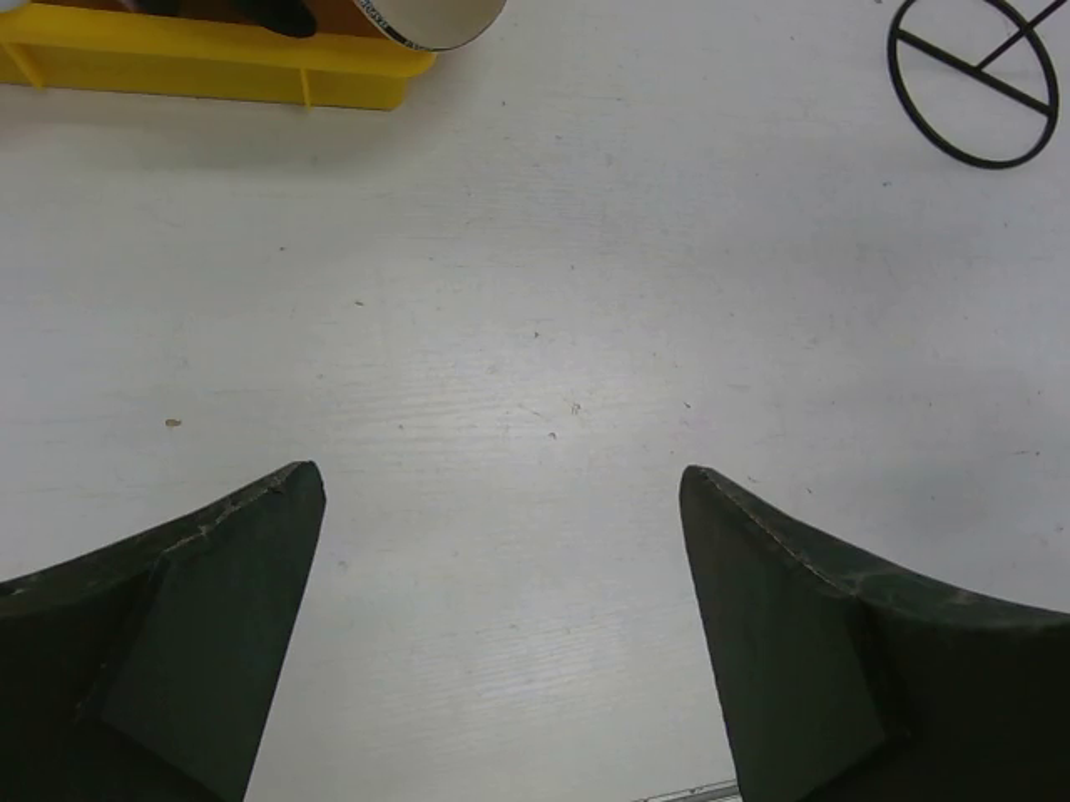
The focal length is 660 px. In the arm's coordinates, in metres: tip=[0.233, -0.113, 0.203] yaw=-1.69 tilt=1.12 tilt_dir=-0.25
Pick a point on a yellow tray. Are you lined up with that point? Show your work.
Yellow tray: at (57, 45)
Spot straight below the gripper: (415, 519)
Gap right in the picture ≈ -0.165 m
Gap up in the picture ≈ 0.194 m
Picture right, in the arm's axes = (cos(yaw), sin(yaw)) = (cos(-1.69), sin(-1.69)) = (-0.119, -0.993)
Picture up, in the arm's axes = (-sin(yaw), cos(yaw)) = (0.993, -0.119)
Move = gap right * picture right + gap up * picture up = -0.165 * (-0.119, -0.993) + 0.194 * (0.993, -0.119) = (0.212, 0.141) m
Target = tip + move = (0.233, -0.113) + (0.212, 0.141) = (0.445, 0.028) m
Distance to move = sqrt(0.212^2 + 0.141^2) = 0.255 m
Lined up (within 0.02 m)? 0.255 >= 0.02, so no
